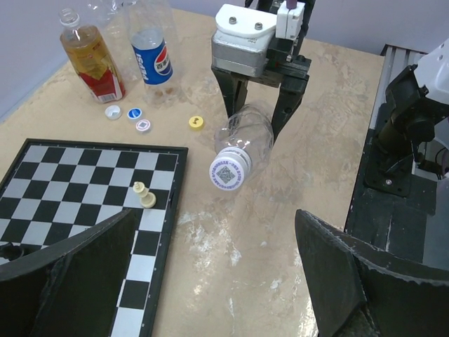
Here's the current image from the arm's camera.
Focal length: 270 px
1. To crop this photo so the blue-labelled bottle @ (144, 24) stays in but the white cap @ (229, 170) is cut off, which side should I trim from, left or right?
right
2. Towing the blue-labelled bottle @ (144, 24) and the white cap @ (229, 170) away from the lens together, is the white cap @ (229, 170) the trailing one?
yes
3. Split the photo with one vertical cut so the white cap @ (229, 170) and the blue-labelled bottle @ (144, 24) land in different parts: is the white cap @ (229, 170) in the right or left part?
right
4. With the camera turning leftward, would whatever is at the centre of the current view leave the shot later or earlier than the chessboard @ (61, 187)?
earlier
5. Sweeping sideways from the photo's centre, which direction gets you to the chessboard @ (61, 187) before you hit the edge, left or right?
left
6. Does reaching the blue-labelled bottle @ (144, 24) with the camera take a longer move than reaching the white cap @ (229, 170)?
yes
